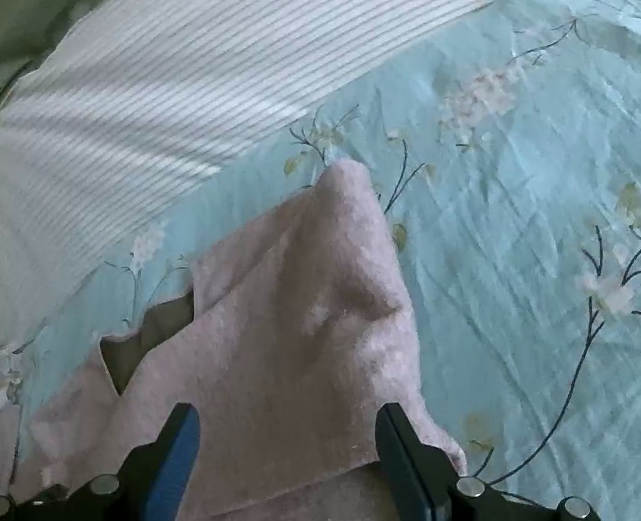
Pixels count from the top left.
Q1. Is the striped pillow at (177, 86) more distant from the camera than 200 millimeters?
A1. Yes

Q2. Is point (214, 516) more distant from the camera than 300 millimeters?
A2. No

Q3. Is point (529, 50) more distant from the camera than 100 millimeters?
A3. Yes

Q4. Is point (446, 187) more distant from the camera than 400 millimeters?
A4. No

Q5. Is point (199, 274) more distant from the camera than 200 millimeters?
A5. Yes

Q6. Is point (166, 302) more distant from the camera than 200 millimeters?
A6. Yes

